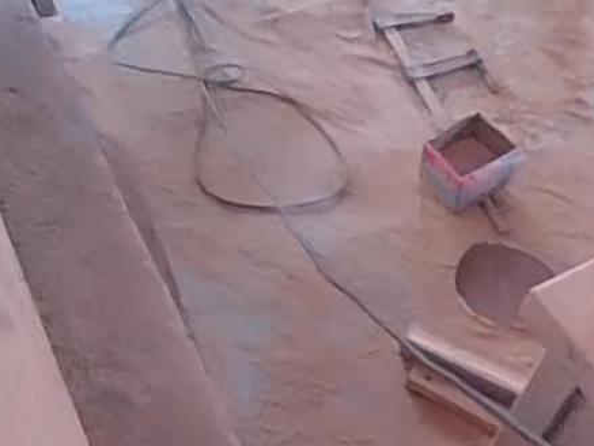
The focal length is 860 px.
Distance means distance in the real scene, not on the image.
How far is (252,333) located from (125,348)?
2.697 ft

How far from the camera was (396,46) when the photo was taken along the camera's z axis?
1867 mm

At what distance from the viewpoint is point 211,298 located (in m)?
1.458

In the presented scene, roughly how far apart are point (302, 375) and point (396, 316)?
7.53 inches

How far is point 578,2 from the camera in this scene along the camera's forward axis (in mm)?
2010

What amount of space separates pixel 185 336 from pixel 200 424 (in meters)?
0.076

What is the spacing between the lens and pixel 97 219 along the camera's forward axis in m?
0.690

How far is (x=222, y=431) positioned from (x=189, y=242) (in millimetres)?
938

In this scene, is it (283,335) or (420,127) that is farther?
(420,127)

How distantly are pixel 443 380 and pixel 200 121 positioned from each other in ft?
2.222

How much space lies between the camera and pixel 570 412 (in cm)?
102.2

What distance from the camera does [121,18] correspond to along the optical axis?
183.0 centimetres

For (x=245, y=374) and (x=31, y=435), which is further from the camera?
(x=245, y=374)

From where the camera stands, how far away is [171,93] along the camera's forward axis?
5.541 ft

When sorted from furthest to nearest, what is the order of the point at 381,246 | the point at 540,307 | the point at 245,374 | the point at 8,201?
the point at 381,246 > the point at 245,374 > the point at 540,307 > the point at 8,201

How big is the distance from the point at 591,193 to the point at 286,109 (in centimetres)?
60.7

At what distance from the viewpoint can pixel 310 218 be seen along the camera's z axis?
158.4 centimetres

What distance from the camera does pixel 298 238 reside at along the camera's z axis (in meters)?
1.568

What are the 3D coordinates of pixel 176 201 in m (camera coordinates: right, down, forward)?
(-0.219, -0.038, 1.560)

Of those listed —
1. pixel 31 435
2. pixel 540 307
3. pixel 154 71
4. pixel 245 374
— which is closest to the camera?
pixel 31 435

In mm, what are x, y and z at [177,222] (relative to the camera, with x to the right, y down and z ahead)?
(-213, -1, 1533)

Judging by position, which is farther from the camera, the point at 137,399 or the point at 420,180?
the point at 420,180

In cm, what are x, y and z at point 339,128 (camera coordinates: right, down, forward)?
(8.3, -18.6, 171.4)
